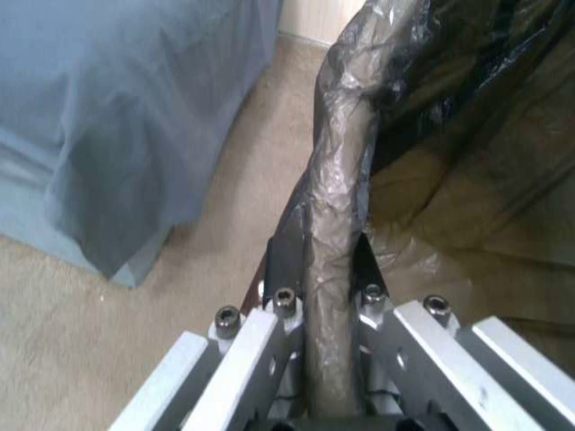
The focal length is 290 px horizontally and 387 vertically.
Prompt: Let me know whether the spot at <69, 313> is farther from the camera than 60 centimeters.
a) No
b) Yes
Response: a)

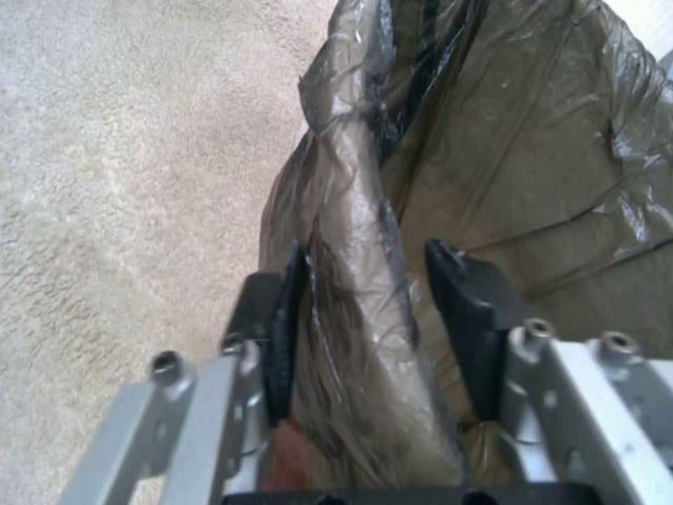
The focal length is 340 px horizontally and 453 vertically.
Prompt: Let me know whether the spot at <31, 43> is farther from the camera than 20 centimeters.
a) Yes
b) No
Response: a)

